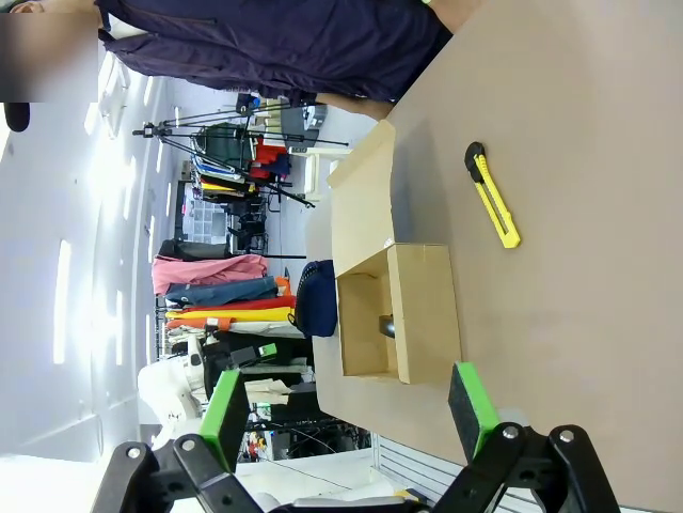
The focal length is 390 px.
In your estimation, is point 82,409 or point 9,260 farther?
point 82,409

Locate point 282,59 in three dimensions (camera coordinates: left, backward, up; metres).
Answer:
(0.103, -0.594, 0.349)

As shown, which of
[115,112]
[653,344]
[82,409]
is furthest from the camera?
[115,112]

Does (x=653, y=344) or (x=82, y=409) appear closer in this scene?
(x=653, y=344)

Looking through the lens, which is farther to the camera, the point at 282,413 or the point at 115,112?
the point at 115,112

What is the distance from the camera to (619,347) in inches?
10.58

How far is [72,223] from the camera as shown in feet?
10.484

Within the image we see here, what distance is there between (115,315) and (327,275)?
476.9 centimetres

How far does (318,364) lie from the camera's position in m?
1.113

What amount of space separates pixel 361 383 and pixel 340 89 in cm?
60.8

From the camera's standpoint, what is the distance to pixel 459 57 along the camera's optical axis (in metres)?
0.473

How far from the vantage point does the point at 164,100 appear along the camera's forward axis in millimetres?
5325

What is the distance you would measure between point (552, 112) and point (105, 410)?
4.919 m

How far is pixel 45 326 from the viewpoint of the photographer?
2553 mm

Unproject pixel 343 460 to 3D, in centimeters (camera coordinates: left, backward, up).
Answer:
(-0.2, -211.6, -117.3)

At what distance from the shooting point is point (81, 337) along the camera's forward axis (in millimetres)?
3336

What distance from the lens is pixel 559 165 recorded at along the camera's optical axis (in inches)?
13.17

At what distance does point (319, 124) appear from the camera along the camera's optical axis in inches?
155.75

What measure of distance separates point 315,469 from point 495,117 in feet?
6.611

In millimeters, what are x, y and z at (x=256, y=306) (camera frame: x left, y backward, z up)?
(488, -2149, -240)

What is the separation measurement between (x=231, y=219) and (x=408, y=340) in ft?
17.636

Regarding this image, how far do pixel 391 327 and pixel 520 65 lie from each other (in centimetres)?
46.3

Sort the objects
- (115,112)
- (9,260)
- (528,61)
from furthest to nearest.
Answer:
(115,112), (9,260), (528,61)
